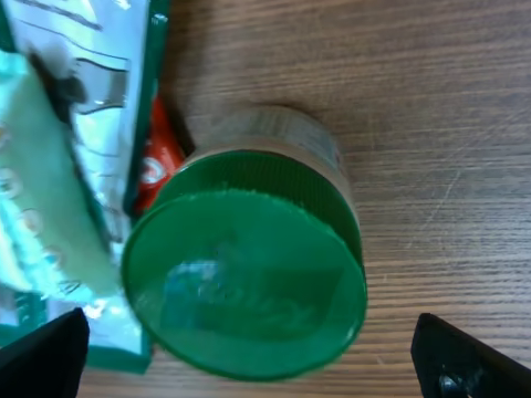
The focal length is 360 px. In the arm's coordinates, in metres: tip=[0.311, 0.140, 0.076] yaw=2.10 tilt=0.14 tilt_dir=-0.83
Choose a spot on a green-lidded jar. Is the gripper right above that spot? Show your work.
Green-lidded jar: pixel (241, 276)
Where the gripper would land: (250, 322)
Error right in the image ≈ -0.003 m
Error up in the image ≈ 0.015 m
Image right, in the arm's axes = (cos(yaw), sin(yaw)) = (cos(2.10), sin(2.10)) = (-0.505, 0.863)
Image up, in the arm's axes = (-sin(yaw), cos(yaw)) = (-0.863, -0.505)
Move = error right · image right + error up · image up = -0.003 · (-0.505, 0.863) + 0.015 · (-0.863, -0.505) = (-0.011, -0.010) m
New position = tip + move = (0.311, 0.140) + (-0.011, -0.010) = (0.300, 0.130) m
Length of the move = √((-0.011)² + (-0.010)²) = 0.015 m
Lined up (within 0.02 m)? 0.015 < 0.02, so yes
